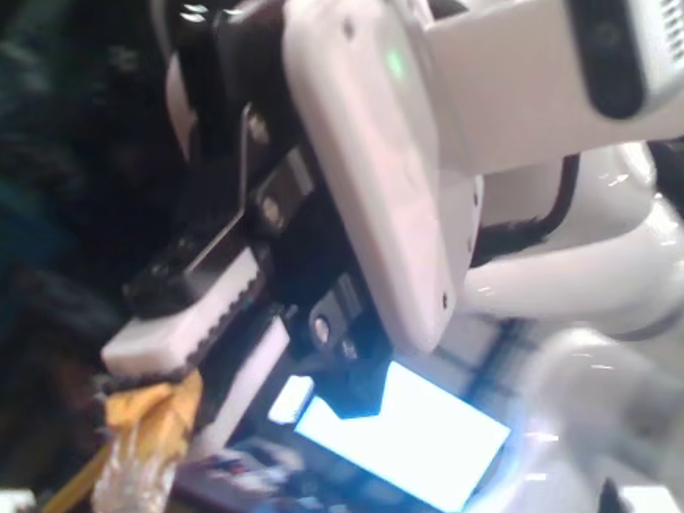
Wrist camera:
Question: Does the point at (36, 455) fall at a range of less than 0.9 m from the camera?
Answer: No

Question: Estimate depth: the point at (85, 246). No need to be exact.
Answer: The point at (85, 246) sits about 2.3 m away.

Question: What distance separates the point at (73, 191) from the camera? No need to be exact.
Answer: Looks like 2.3 m.

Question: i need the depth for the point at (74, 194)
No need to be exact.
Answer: The depth is 2.3 m.

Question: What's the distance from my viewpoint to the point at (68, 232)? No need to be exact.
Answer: Close to 2.3 m.

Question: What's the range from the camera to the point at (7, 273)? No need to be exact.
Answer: It's about 2.3 m away.

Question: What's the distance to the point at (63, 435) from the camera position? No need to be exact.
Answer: Approximately 2.1 m.

